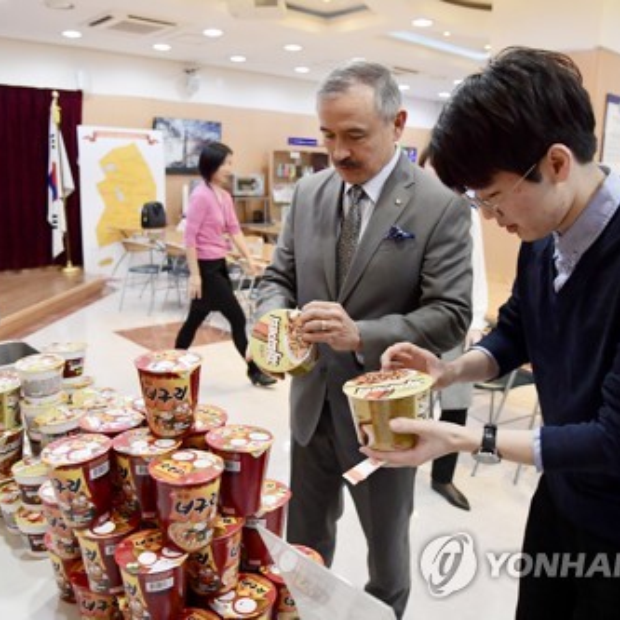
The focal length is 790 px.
The vector from the older man in dark suit at (363,304) to the eyeglasses at (496,202) has a length of 2 ft.
The distance from the camera to the older man in dark suit at (363,304) is 6 ft.
The camera sees the noodle cup lid at (388,384) at a depth of 4 ft.
Measured point to point, the noodle cup lid at (388,384) and the spot at (285,341) are 1 ft apart.
The segment joining the spot at (391,507) and the spot at (509,190) has a length of 3 ft.
Seen from the camera, the eyeglasses lies at a depth of 4 ft.
